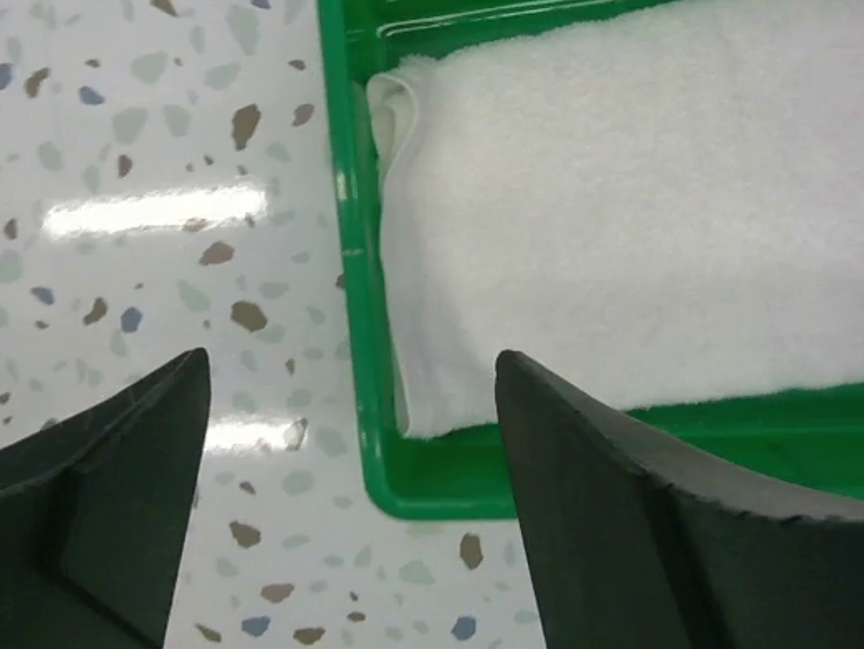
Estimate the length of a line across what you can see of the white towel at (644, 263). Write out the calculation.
Actual size ≈ 17.7 cm
Edge pixels: (615, 18), (662, 403)
Apparent size = √((662 − 615)² + (403 − 18)²) = 388 px
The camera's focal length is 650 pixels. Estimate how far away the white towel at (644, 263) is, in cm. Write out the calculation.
Depth = focal length × actual size ÷ apparent size = 650 × 17.7 ÷ 388 = 29.7 cm
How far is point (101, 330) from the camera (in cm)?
37.5
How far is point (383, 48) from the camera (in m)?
0.314
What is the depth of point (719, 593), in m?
0.060
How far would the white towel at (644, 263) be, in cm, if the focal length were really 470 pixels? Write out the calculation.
Depth = focal length × actual size ÷ apparent size = 470 × 17.7 ÷ 388 = 21.4 cm
